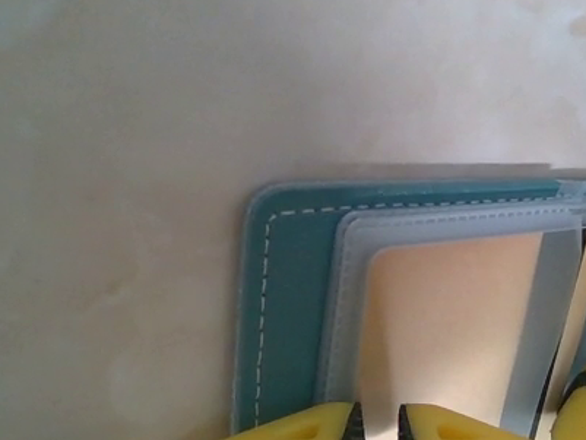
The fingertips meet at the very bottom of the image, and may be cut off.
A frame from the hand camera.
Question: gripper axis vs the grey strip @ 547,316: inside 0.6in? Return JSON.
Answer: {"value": false}

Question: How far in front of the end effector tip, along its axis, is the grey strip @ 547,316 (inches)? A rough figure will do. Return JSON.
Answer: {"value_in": 1}

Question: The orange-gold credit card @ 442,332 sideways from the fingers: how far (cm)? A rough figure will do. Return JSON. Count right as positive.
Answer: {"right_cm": 1}

